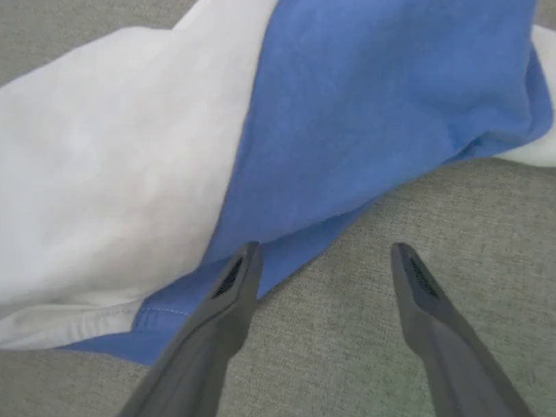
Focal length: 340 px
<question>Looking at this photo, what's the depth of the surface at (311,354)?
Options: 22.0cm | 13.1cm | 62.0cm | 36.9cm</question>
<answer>13.1cm</answer>
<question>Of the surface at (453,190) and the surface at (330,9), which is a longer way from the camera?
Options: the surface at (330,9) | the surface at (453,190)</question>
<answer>the surface at (453,190)</answer>
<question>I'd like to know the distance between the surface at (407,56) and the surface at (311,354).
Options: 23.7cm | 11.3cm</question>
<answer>11.3cm</answer>
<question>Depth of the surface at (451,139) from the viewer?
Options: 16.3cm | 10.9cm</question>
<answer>10.9cm</answer>
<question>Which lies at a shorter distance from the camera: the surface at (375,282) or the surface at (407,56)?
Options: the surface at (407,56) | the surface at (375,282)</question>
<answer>the surface at (407,56)</answer>
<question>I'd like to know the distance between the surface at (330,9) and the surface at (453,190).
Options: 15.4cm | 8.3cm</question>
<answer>8.3cm</answer>
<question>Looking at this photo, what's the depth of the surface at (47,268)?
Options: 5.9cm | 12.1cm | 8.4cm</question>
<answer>12.1cm</answer>
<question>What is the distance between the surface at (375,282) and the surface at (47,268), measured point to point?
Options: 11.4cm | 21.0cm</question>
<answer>11.4cm</answer>
